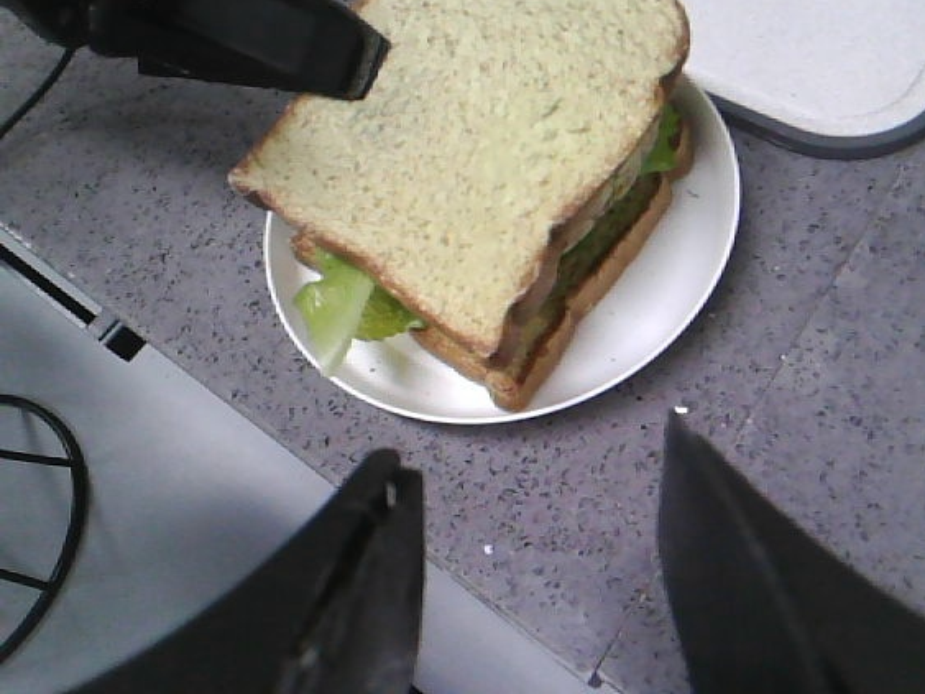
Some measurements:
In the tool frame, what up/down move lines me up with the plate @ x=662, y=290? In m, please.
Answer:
down: 0.035
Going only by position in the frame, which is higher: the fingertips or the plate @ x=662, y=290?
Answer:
The plate @ x=662, y=290
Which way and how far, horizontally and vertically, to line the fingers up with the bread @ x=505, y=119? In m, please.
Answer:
left: 0.009, up: 0.028
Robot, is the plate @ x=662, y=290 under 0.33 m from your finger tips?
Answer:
Yes
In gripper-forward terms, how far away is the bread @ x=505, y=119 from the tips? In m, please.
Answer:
0.164
